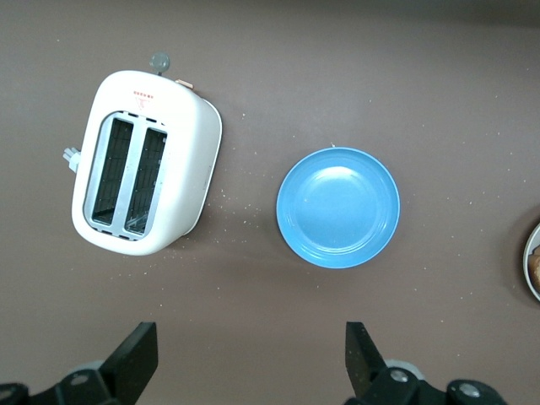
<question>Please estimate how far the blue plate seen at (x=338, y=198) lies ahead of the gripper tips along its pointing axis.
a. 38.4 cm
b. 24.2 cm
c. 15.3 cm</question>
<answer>a</answer>
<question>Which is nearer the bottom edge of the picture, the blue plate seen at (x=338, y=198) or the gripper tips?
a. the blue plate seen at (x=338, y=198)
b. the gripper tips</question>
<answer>b</answer>
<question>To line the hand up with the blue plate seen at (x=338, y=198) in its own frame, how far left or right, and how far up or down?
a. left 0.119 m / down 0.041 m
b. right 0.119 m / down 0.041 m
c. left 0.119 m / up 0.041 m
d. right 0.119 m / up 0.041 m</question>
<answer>d</answer>
